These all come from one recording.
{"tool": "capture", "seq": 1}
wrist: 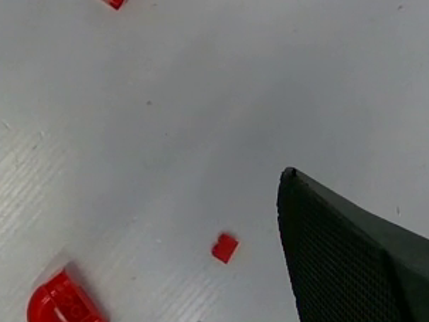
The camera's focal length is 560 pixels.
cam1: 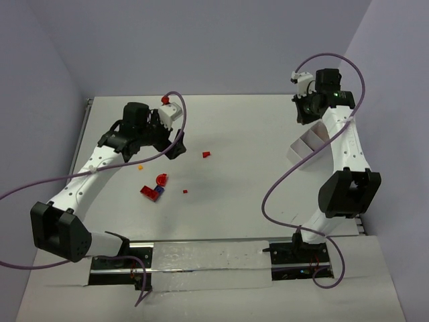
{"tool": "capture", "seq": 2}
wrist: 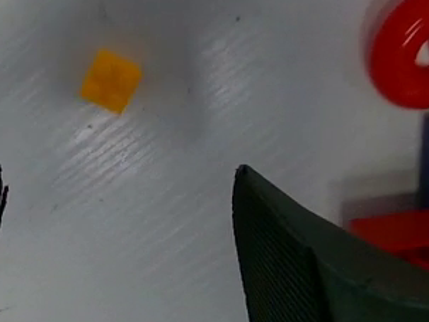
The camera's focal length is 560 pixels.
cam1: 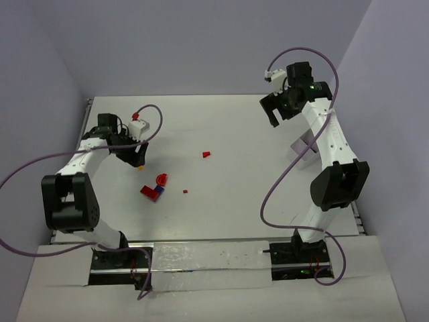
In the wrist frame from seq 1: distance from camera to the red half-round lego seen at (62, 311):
33 cm
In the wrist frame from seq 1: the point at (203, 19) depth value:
36 cm
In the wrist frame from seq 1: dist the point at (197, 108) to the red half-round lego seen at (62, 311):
15 cm
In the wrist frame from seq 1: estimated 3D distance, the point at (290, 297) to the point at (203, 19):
19 cm
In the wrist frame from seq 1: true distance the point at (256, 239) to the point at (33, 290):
15 cm
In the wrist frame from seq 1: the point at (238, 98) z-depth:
37 cm
